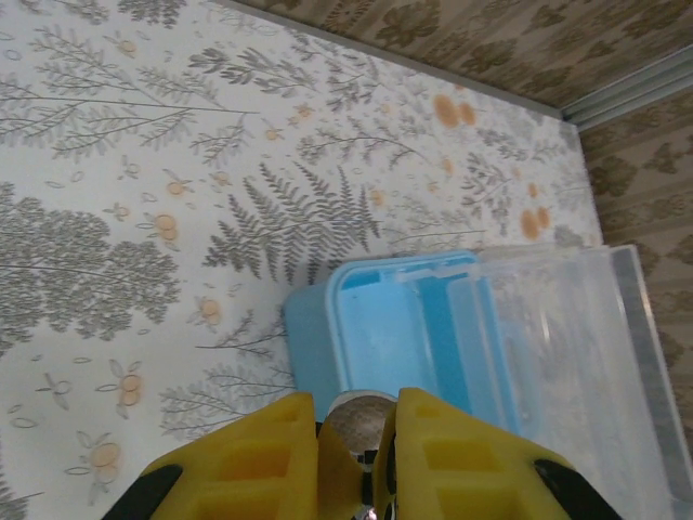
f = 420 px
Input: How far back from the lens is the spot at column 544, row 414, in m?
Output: 0.470m
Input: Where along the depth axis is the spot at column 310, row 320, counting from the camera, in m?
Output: 0.259m
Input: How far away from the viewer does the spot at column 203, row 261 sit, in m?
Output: 0.272m
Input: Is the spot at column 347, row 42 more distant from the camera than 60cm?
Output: No
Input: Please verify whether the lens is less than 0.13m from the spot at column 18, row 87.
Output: No
